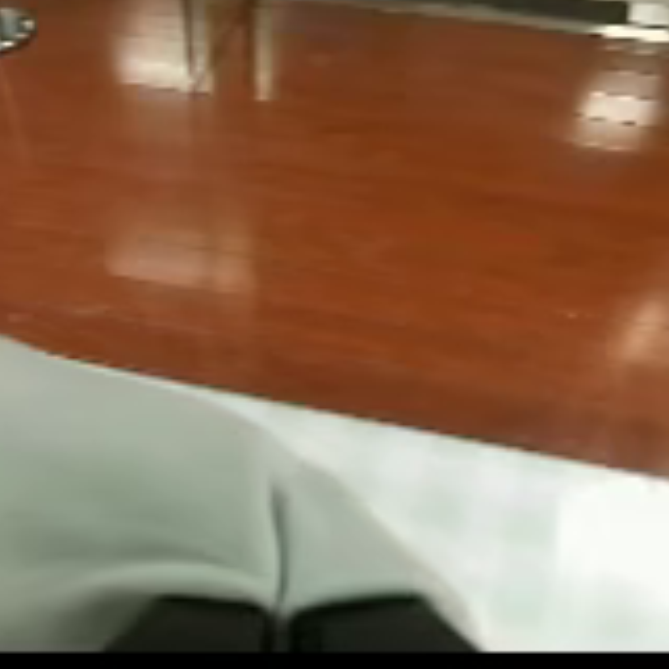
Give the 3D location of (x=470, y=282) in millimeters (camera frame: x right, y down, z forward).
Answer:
(138, -53, 989)

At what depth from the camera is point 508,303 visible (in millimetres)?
970

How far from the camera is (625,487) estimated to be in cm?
82.6

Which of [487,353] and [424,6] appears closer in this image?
[487,353]

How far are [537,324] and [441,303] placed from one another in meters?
0.095

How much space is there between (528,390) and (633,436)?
0.098 meters

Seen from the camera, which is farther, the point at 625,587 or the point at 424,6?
the point at 424,6

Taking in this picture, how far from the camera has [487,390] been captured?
893 mm

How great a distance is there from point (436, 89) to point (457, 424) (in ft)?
1.733

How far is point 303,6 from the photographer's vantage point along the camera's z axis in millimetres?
1360

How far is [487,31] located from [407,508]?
77.0cm

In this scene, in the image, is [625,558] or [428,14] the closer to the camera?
[625,558]

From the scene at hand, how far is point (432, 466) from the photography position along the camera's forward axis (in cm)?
83.6

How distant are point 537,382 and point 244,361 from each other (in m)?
0.275

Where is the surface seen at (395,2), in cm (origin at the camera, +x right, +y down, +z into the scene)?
(8.4, -46.8, 136.7)

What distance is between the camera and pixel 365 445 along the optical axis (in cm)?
84.9

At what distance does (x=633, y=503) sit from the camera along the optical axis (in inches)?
32.09

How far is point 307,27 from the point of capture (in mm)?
1323

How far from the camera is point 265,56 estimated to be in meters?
1.273

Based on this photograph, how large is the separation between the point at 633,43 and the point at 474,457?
72.4cm

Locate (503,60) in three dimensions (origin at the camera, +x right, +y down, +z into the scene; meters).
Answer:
(0.219, -0.356, 1.269)
